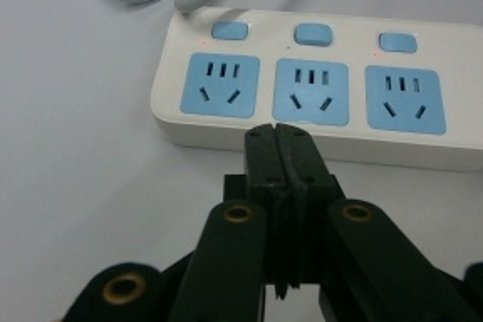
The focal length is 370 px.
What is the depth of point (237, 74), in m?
0.176
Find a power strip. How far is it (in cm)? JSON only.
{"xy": [334, 88], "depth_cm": 17.1}
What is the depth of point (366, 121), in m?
0.163
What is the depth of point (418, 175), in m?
0.182
